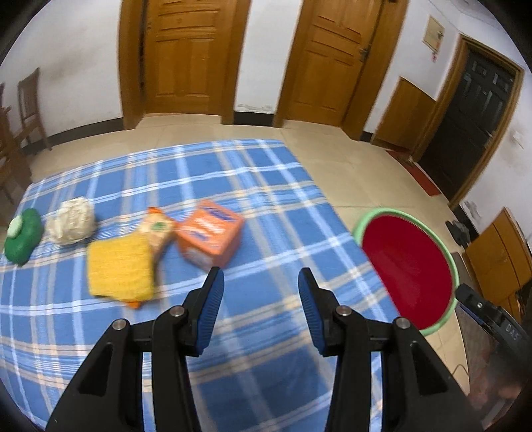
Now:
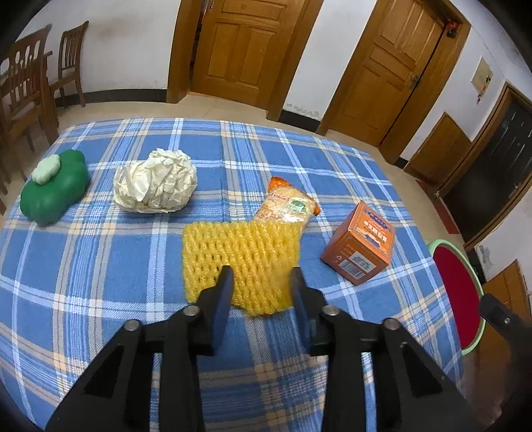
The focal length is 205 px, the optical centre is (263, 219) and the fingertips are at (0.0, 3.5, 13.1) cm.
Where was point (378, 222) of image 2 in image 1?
[219, 216]
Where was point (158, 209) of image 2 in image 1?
[74, 240]
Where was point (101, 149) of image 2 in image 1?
[49, 202]
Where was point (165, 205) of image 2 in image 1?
[76, 236]
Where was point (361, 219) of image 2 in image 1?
[192, 217]
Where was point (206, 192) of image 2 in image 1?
[107, 220]
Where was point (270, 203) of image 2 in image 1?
[141, 226]
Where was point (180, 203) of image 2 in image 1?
[83, 233]
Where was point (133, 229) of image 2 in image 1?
[66, 256]
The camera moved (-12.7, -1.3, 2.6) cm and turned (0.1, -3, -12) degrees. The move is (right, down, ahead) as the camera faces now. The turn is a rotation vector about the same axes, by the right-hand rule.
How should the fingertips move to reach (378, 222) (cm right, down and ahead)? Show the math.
Same point in image 1: (219, 216)
Lens distortion: too large to triangulate
Depth by eye ≈ 15.5 cm
Right of the camera ≈ 9.8 cm
Down from the camera ≈ 0.2 cm
From the fingertips = (right, down, depth) − fingertips = (9.8, 0.2, 15.5) − (0.0, 3.5, 13.1) = (9.8, -3.3, 2.4) cm
Between the fingers? no
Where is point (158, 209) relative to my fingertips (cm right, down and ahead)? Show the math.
Same point in image 1: (74, 240)
Lens distortion: too large to triangulate
Depth by eye ≈ 14.2 cm
Right of the camera ≈ -8.1 cm
Down from the camera ≈ -0.8 cm
From the fingertips = (right, down, depth) − fingertips = (-8.1, -0.8, 14.2) − (0.0, 3.5, 13.1) = (-8.1, -4.3, 1.1) cm
Between the fingers? no
